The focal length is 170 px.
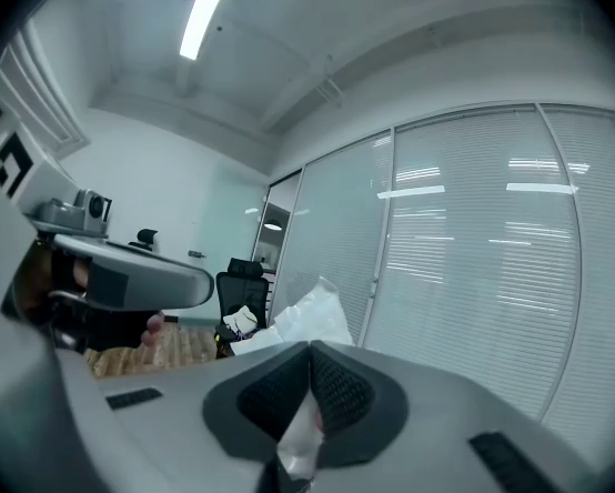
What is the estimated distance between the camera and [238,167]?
236.4 cm

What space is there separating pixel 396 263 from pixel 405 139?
0.94 m

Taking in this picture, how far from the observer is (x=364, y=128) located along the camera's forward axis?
1.36 meters

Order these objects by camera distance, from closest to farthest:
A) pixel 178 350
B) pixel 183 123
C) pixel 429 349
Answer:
pixel 429 349, pixel 178 350, pixel 183 123

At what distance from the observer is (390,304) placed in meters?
0.86

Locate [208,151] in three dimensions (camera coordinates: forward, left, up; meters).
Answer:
(2.075, 1.446, 1.410)

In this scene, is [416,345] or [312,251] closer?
[416,345]

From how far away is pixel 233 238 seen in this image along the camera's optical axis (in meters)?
2.36

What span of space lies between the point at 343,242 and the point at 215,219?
1882 mm

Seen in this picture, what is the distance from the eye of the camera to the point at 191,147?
6.320 ft

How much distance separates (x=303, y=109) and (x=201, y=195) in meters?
2.04

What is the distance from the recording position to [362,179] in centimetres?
124.9

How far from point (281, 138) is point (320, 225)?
2329 millimetres

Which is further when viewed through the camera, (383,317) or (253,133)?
(253,133)

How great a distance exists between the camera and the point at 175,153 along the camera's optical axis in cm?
181.1

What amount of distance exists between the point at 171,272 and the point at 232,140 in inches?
117.82

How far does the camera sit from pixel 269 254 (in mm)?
2637

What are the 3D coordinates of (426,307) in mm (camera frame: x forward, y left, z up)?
(710, -609, -301)

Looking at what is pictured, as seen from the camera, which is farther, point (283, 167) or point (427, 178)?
point (283, 167)

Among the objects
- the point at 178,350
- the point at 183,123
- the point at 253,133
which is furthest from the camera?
the point at 253,133

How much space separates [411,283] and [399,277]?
0.08 meters

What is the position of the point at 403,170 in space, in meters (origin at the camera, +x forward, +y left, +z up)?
(1.000, -0.649, 0.524)

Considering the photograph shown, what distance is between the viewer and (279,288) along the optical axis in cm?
170.2
